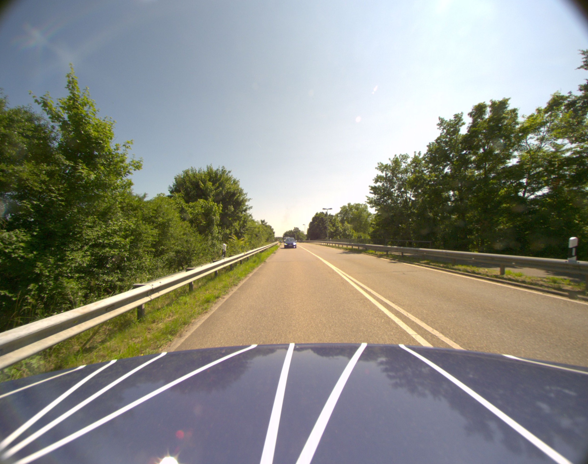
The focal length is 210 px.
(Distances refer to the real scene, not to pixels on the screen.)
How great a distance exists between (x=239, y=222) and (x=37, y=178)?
1638 cm

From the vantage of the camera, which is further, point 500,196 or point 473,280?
point 500,196

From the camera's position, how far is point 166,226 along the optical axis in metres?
7.20

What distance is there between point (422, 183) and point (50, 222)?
65.4ft

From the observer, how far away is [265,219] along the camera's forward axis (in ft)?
163

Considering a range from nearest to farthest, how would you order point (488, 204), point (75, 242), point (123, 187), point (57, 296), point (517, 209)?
point (57, 296)
point (75, 242)
point (123, 187)
point (517, 209)
point (488, 204)

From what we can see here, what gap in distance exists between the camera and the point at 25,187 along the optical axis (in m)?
3.28

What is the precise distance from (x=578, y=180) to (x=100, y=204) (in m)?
16.3

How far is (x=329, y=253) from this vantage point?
69.6 ft

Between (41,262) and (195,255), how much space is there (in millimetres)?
5836

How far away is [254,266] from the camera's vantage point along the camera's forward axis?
11.2m

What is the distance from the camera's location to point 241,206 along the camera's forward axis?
51.1ft

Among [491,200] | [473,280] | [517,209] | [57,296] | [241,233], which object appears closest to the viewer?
[57,296]

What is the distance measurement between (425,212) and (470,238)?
429 centimetres

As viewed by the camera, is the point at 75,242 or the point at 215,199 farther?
the point at 215,199

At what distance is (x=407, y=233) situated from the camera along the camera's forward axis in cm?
2250

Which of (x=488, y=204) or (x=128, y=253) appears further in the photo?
(x=488, y=204)

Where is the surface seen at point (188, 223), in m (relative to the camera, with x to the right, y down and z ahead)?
(-6.73, -0.51, 13.55)

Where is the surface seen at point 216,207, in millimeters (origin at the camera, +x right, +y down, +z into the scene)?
(-5148, -1638, 14204)

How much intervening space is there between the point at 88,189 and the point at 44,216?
84 cm

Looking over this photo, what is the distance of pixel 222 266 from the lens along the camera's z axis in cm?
735

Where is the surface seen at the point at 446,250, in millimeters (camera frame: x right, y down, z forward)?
(11311, 1402, 15839)

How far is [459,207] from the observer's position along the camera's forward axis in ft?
47.3
